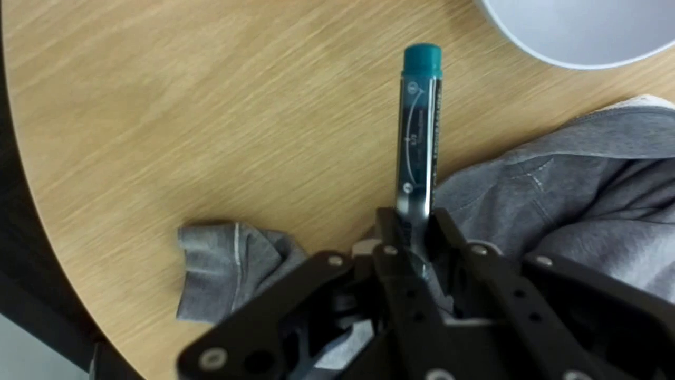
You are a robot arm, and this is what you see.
How much does the marker measure along its longest side? In cm, please. Roughly is fine. Answer in JSON. -> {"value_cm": 8}
How far off is the marker from whoever took this picture? In cm, please. Roughly is fine. Answer in JSON. -> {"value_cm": 15}
3 cm: is the marker wider than that? Answer in JSON. -> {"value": false}
